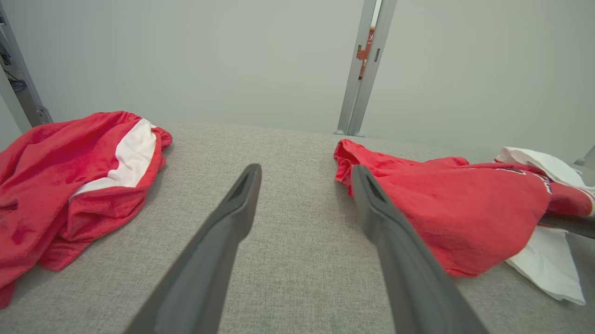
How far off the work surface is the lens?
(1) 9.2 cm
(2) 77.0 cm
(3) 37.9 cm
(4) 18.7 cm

4

